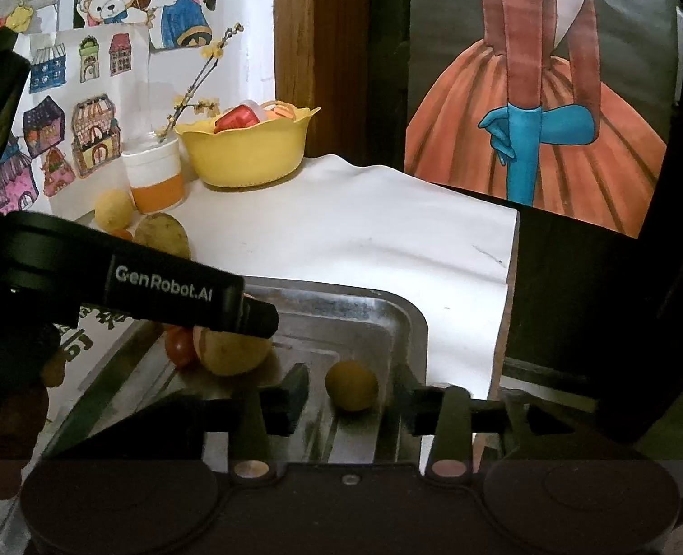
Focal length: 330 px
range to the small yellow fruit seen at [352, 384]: 6.5 inches.
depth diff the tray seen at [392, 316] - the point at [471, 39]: -11.7 inches.
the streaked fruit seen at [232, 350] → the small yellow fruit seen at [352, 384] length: 2.7 inches.
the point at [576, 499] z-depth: 1.5 inches.
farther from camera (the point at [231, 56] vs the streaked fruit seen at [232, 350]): The point at [231, 56].
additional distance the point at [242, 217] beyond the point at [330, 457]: 9.5 inches.
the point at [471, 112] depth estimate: 24.0 inches.
